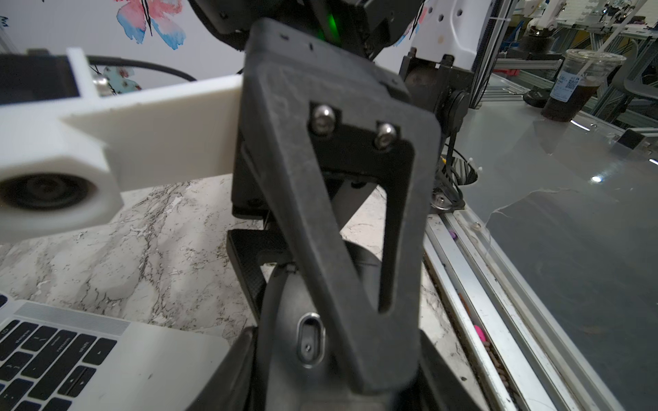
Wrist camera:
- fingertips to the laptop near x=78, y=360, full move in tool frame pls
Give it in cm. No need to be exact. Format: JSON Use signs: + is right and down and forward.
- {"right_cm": -20, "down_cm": 9, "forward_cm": 5}
